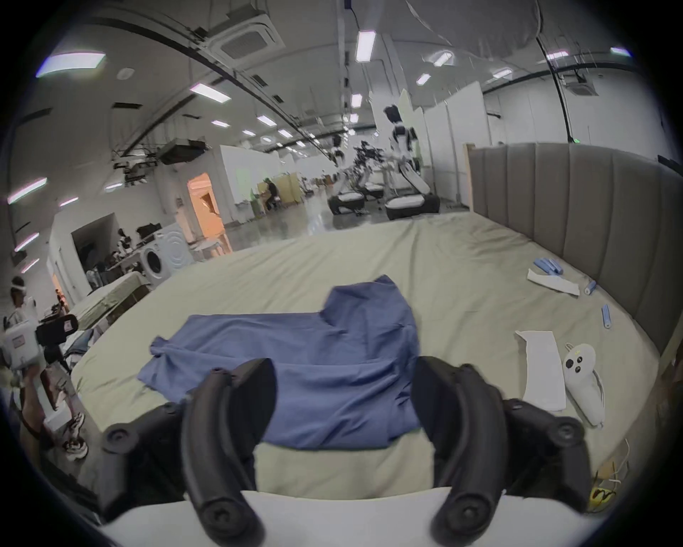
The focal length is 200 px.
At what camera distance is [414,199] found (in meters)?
2.32

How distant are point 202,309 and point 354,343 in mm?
529

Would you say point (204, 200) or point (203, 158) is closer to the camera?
point (203, 158)

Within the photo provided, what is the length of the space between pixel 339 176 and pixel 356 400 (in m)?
4.02

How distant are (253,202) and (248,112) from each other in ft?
12.41

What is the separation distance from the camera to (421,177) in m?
2.29

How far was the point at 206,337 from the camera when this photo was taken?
416 mm

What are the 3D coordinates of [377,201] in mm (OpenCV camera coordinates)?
(861, -1719, 4557)

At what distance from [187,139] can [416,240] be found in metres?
7.88

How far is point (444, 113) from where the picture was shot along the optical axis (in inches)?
91.40

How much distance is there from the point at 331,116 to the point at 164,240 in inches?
300.77

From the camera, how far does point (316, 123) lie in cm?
675.3

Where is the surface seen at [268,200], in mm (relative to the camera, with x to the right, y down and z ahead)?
(-2894, -2912, 7390)

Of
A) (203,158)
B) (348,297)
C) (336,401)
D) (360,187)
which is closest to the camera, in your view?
(336,401)

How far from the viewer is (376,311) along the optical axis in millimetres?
376

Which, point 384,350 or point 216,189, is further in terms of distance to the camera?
point 216,189

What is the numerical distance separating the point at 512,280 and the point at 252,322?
0.63 meters

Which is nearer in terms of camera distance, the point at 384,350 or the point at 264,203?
the point at 384,350

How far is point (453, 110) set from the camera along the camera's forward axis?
6.818 ft

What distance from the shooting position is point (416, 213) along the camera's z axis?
2.33 m

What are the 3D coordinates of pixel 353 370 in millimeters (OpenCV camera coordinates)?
(17, 137, 265)

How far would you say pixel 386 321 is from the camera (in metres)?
0.34

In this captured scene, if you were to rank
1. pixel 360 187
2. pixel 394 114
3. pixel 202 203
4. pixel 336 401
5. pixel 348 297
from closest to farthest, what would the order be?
pixel 336 401 → pixel 348 297 → pixel 394 114 → pixel 360 187 → pixel 202 203
